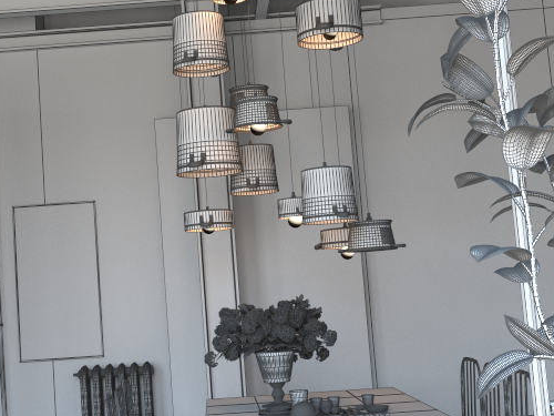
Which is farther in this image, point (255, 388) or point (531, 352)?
point (255, 388)

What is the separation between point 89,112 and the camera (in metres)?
8.44

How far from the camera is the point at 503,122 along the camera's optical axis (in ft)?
6.56

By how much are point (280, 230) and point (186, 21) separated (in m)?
2.94

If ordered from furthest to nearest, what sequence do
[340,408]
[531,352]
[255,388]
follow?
[255,388]
[340,408]
[531,352]

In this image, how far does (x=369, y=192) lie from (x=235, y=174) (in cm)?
243

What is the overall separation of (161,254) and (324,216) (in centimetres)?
333

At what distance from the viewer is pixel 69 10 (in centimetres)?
787

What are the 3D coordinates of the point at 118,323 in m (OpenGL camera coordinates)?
(-1.35, -0.98, -8.29)

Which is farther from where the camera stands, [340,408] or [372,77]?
[372,77]

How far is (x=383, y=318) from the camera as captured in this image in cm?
845

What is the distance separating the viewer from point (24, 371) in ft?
26.9

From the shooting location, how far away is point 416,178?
337 inches

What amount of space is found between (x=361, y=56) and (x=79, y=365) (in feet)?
11.8

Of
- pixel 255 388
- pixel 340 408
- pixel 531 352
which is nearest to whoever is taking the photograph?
pixel 531 352

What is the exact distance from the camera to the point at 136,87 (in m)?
8.49

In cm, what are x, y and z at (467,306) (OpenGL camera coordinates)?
(159, -83, -850)

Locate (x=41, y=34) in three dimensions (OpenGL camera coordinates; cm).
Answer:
(-206, 152, -846)

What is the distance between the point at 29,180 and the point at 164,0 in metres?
1.96

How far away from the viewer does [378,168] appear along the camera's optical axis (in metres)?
8.56

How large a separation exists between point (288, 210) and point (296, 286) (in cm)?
250

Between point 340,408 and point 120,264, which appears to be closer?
point 340,408

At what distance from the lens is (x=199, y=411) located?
811 cm
